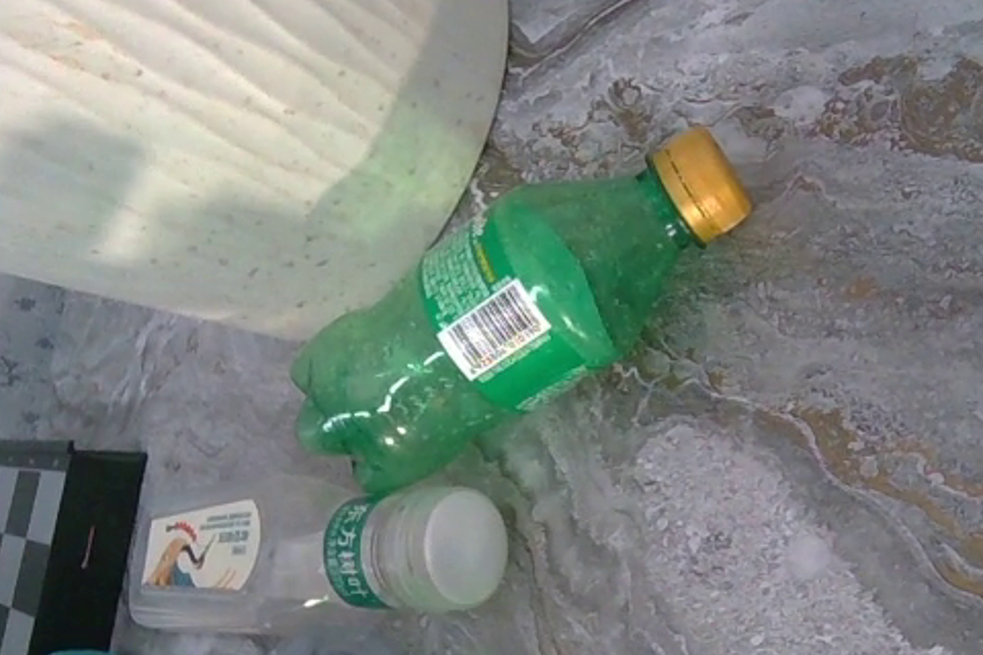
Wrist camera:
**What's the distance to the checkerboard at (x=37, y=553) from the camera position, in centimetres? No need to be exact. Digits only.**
44

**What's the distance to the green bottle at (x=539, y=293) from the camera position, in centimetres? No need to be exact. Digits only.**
22

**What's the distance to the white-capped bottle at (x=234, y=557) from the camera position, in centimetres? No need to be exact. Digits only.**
28

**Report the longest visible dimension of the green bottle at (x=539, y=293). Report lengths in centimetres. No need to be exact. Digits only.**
16

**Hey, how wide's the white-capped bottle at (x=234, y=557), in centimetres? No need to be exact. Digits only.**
4

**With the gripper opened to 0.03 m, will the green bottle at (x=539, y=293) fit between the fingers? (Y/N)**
N.

